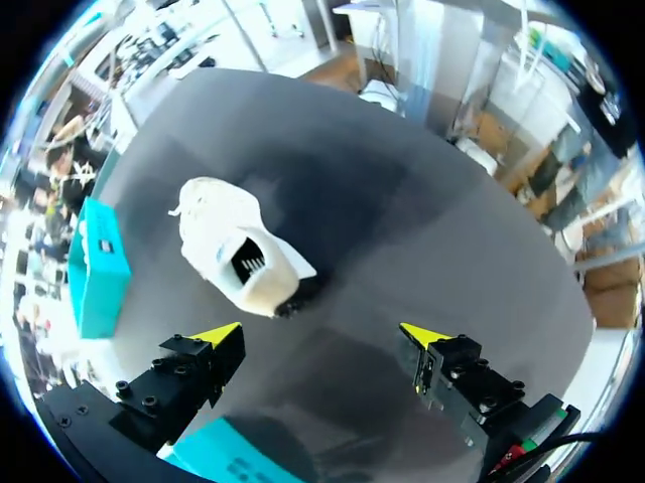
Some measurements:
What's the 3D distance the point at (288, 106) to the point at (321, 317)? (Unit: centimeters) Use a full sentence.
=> The 3D distance between the point at (288, 106) and the point at (321, 317) comes to 41 cm.
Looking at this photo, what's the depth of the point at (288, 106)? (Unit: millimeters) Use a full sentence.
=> Looking through the camera, the point at (288, 106) is about 372 mm away.
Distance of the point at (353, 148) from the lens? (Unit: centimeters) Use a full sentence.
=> The point at (353, 148) appears at a camera distance of 32 cm.
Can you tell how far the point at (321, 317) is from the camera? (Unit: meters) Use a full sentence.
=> Measured from the camera, the point at (321, 317) is 0.28 m away.
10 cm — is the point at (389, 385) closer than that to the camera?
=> nope
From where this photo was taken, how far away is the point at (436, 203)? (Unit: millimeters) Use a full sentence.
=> In camera coordinates, the point at (436, 203) has a depth of 277 mm.
